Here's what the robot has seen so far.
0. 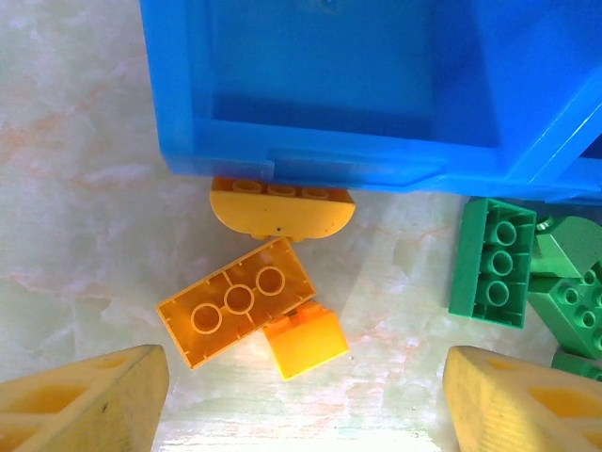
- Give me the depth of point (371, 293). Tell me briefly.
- About 20 centimetres from the camera.
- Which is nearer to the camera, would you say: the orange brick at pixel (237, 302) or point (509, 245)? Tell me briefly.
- It's the orange brick at pixel (237, 302).
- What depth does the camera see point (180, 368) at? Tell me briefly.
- Roughly 18 centimetres.
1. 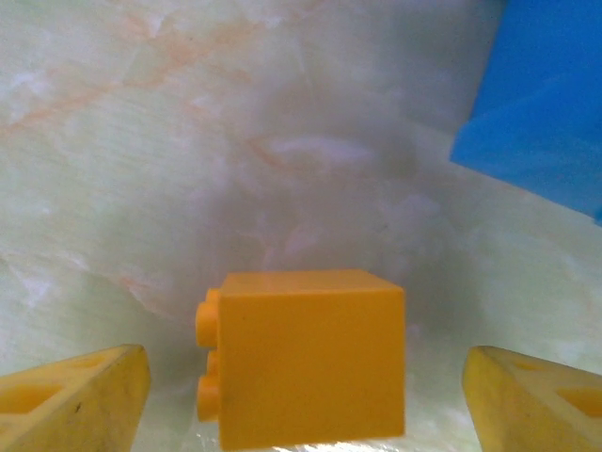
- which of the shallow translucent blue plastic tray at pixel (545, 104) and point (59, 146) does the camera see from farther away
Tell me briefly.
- Point (59, 146).
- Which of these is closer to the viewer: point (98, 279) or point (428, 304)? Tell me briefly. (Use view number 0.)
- Point (98, 279) sits closer.
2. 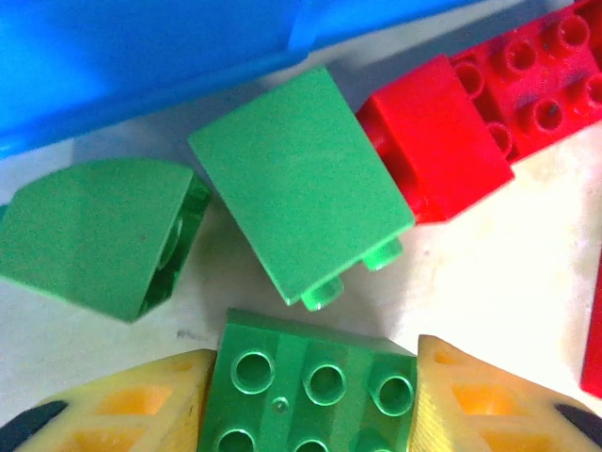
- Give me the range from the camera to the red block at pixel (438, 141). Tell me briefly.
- Approximately 8 centimetres.
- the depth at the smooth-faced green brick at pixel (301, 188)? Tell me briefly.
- Its depth is about 7 centimetres.
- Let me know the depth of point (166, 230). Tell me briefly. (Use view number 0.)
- Point (166, 230) sits about 18 centimetres away.
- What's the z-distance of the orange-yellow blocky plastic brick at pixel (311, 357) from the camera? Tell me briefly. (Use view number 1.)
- Approximately 7 centimetres.
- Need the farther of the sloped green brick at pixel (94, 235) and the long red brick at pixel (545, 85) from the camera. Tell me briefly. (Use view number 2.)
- The long red brick, it's more distant.
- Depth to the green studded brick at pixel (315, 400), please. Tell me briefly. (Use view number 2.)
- Depth: 8 centimetres.
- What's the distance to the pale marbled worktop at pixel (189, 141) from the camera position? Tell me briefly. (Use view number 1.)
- I'd estimate 10 centimetres.
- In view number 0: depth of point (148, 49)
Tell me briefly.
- The camera is 10 centimetres from point (148, 49).
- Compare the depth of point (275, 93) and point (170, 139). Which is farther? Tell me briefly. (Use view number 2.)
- Point (170, 139) is deeper.
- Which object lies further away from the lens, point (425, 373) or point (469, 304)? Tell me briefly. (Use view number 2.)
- My answer is point (469, 304).
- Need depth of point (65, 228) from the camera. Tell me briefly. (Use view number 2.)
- Depth: 7 centimetres.
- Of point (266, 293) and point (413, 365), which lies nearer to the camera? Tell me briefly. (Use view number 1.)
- Point (266, 293) is in front.
